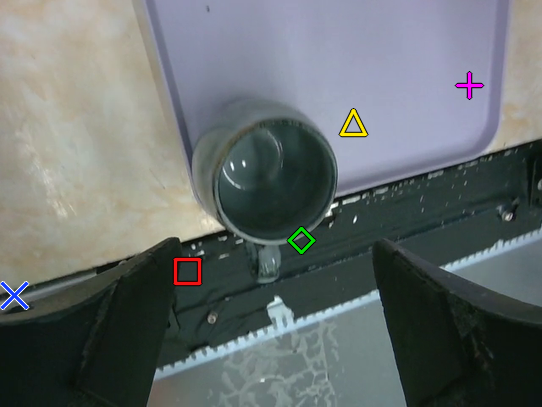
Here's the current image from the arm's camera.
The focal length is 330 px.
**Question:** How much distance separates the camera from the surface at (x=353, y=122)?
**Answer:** About 0.294 metres.

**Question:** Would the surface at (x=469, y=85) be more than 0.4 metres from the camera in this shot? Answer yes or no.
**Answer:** No.

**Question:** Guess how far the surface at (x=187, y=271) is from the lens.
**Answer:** About 0.297 metres.

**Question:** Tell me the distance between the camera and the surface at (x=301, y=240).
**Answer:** About 0.320 metres.

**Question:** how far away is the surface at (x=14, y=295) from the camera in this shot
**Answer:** About 0.262 metres.

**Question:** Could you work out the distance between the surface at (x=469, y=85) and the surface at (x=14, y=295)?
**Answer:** About 0.441 metres.

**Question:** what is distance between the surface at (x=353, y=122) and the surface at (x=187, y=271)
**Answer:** About 0.199 metres.

